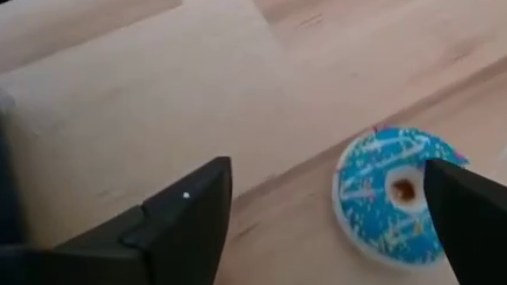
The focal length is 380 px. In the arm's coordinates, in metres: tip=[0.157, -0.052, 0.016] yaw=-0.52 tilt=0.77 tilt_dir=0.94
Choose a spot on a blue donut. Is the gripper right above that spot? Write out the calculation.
Blue donut: pixel (397, 195)
Going straight down, the gripper lands at: (313, 201)
Gap right in the picture ≈ 0.025 m
Gap up in the picture ≈ -0.002 m
Picture right, in the arm's axes = (cos(yaw), sin(yaw)) = (cos(-0.52), sin(-0.52)) = (0.868, -0.497)
Picture up, in the arm's axes = (-sin(yaw), cos(yaw)) = (0.497, 0.868)
Move = gap right × picture right + gap up × picture up = 0.025 × (0.868, -0.497) + (-0.002) × (0.497, 0.868) = (0.021, -0.014) m
New position = tip + move = (0.157, -0.052) + (0.021, -0.014) = (0.178, -0.066) m
Distance to move = √(0.021² + (-0.014)²) = 0.025 m
Lined up (within 0.02 m)? 0.025 ≥ 0.02, so no
